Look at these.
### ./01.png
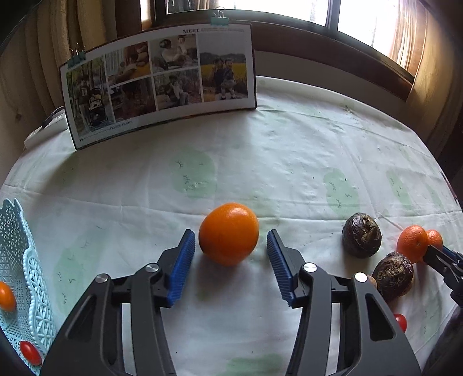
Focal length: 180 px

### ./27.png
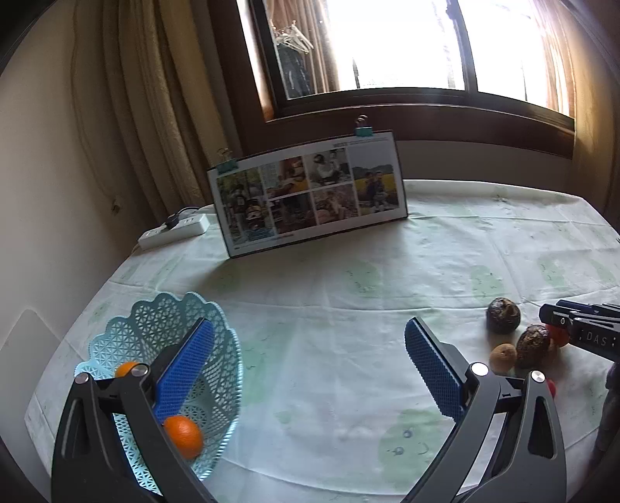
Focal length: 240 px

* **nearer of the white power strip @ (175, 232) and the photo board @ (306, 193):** the photo board
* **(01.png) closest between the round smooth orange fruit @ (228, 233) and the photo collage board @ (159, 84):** the round smooth orange fruit
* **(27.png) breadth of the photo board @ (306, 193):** 0.141 metres
